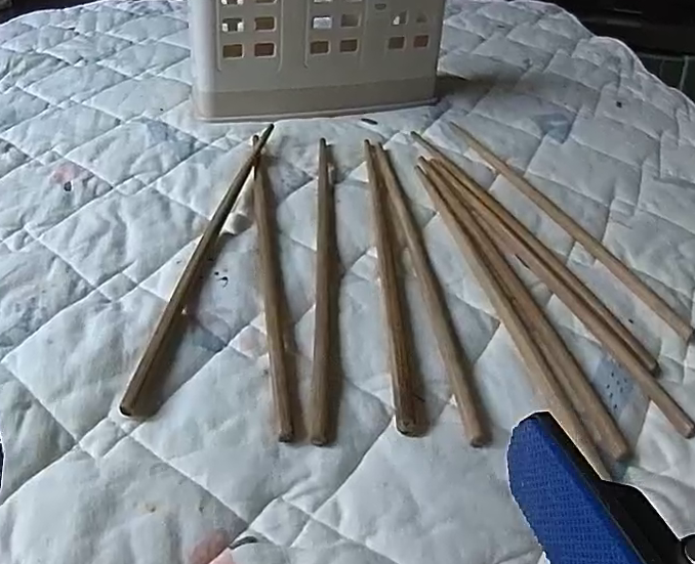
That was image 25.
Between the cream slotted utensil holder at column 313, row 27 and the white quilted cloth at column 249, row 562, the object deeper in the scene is the cream slotted utensil holder.
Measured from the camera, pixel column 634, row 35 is 0.901 m away.
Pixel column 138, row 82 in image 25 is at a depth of 0.489 m.
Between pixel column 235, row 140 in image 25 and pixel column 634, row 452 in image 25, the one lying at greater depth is pixel column 235, row 140 in image 25.
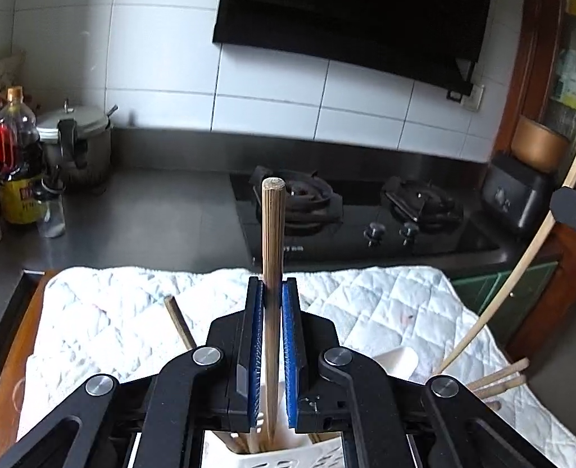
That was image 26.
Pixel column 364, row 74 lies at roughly 0.994 m from the camera.
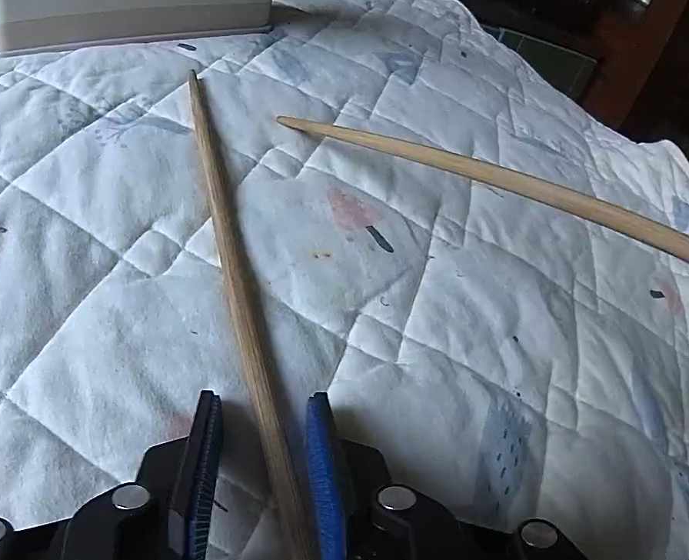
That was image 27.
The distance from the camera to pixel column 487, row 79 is 0.364 m.
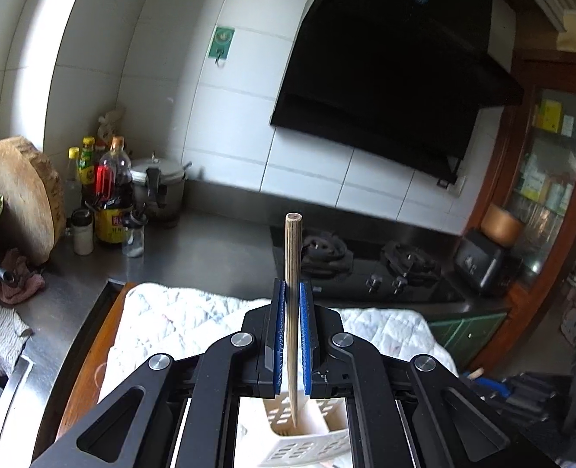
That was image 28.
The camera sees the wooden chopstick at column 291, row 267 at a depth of 0.124 m.
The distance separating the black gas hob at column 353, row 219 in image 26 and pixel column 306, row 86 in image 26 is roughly 0.425 m.
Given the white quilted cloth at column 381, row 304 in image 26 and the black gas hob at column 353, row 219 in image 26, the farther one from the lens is the black gas hob.
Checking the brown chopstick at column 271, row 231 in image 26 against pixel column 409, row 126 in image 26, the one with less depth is the brown chopstick at column 271, row 231 in image 26.
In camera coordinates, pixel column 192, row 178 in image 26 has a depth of 0.939 m.
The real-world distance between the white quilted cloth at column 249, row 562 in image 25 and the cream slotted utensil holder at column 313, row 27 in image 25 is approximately 0.344 m.
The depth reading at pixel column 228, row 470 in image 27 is 0.112 m.
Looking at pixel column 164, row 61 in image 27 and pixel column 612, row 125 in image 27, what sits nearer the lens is pixel column 164, row 61 in image 27.
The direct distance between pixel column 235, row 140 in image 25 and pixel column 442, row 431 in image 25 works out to 0.257 m.
